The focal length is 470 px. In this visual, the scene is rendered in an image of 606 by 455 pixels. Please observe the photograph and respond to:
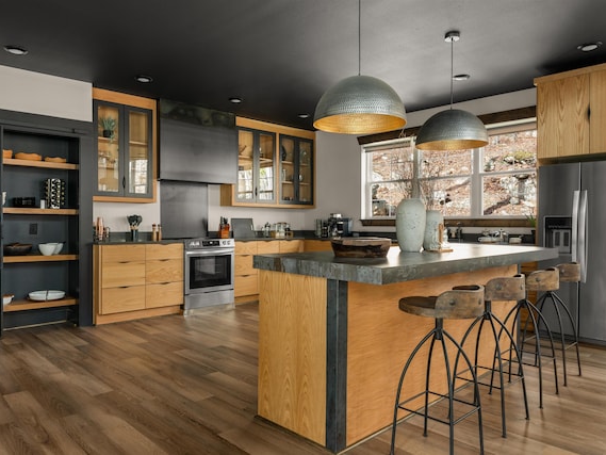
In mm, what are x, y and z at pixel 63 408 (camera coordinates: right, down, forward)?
(-1453, 1098, 2827)

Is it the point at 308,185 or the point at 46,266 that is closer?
the point at 46,266

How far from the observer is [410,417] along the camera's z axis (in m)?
2.76

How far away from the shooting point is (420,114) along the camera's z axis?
21.1 ft

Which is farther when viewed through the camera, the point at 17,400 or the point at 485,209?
the point at 485,209

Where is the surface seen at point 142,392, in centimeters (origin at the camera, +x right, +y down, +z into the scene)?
(-107, 110, 310)

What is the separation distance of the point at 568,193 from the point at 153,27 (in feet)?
13.0

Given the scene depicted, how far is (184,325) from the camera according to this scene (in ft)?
17.0

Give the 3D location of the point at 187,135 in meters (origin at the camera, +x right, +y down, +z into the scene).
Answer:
(-1.50, -1.19, 6.06)

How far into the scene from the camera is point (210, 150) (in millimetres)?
6282

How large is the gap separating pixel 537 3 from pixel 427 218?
5.56ft

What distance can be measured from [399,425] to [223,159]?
4.62m

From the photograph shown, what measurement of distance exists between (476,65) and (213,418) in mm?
3966

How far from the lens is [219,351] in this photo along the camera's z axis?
4112 mm

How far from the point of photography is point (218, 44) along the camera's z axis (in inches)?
160

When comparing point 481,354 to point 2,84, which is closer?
point 481,354

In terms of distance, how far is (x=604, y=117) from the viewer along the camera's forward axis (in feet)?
14.1

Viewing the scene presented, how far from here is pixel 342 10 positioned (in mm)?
3378

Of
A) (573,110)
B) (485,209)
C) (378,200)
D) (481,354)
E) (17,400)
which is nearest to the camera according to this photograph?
(17,400)

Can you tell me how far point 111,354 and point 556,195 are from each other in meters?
4.35

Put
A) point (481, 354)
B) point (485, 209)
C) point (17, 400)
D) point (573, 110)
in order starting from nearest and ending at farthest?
point (17, 400)
point (481, 354)
point (573, 110)
point (485, 209)

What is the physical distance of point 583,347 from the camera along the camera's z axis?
4.30 metres

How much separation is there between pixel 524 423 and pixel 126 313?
4.26 meters
